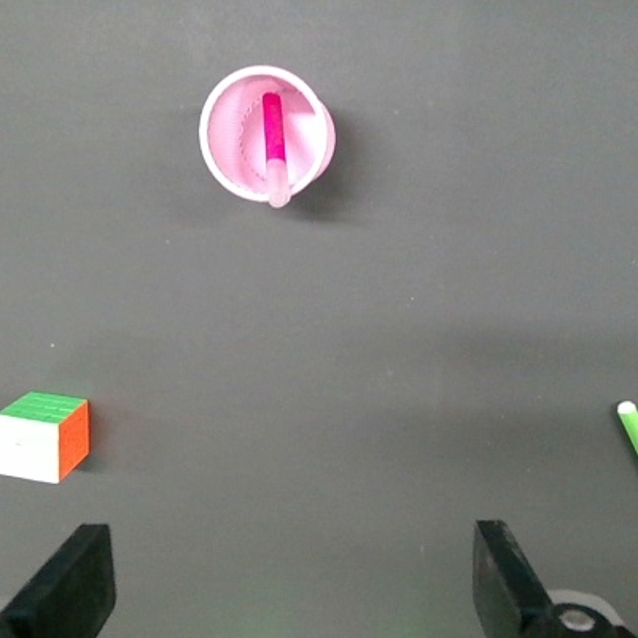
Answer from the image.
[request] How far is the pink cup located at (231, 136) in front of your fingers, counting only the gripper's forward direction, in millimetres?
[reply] 338
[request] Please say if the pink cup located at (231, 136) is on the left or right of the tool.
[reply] left
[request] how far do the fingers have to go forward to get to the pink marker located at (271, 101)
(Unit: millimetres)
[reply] 328
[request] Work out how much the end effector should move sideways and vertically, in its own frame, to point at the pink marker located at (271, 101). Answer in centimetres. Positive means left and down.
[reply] (+3.9, -21.0)
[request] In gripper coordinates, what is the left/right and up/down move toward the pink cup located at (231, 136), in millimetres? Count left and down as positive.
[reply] (+71, -186)
